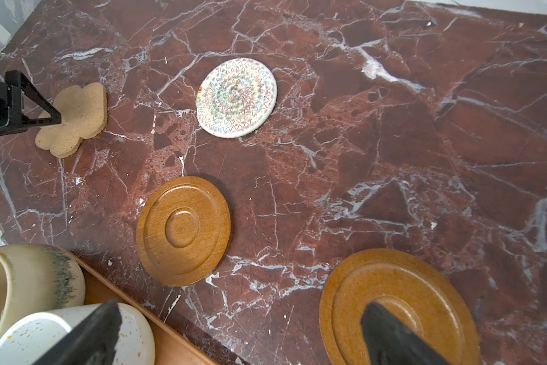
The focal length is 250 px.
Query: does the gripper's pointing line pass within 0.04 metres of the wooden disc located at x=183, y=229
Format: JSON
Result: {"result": false}
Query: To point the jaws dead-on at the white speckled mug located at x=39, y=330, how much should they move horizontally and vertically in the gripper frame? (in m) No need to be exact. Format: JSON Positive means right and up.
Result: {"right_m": -0.15, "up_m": -0.10}
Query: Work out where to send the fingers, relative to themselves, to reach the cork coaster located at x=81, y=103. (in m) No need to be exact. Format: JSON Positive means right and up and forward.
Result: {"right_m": -0.23, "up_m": 0.00, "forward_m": 0.32}
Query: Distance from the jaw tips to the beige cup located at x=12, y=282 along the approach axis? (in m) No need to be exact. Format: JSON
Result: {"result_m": 0.08}
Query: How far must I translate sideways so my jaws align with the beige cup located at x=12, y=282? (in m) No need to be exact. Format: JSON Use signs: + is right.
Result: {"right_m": -0.18}
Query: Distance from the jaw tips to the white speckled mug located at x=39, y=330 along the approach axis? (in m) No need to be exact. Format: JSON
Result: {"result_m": 0.06}
